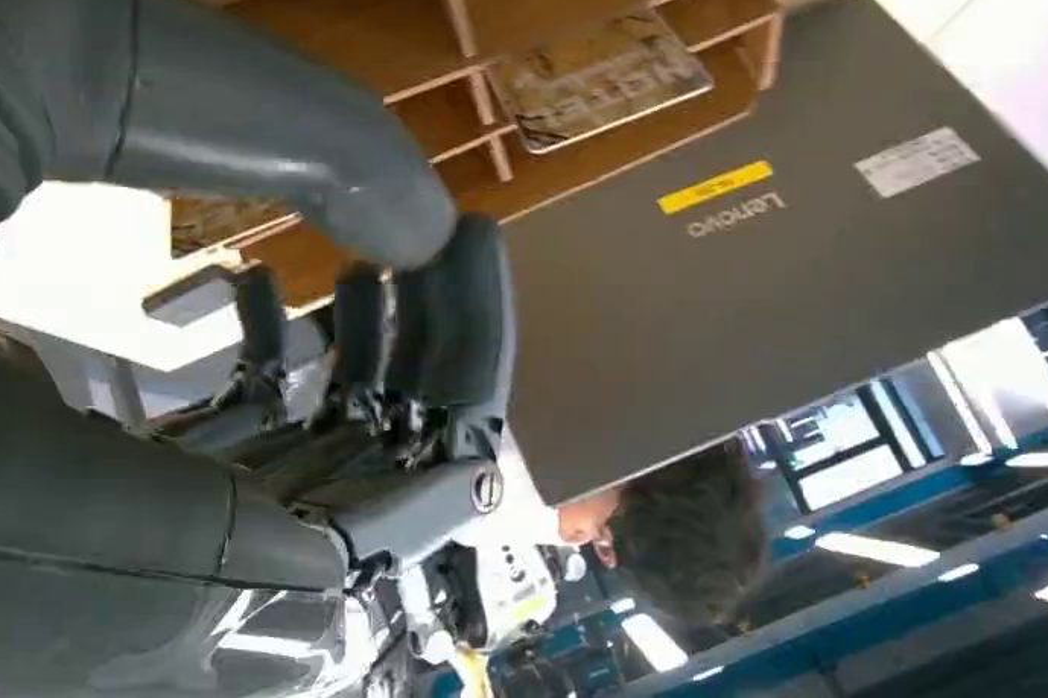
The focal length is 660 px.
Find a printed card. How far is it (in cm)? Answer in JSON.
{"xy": [598, 76], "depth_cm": 19.3}
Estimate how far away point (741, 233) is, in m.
0.398
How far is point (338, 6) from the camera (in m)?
0.206
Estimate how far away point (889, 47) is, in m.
0.432
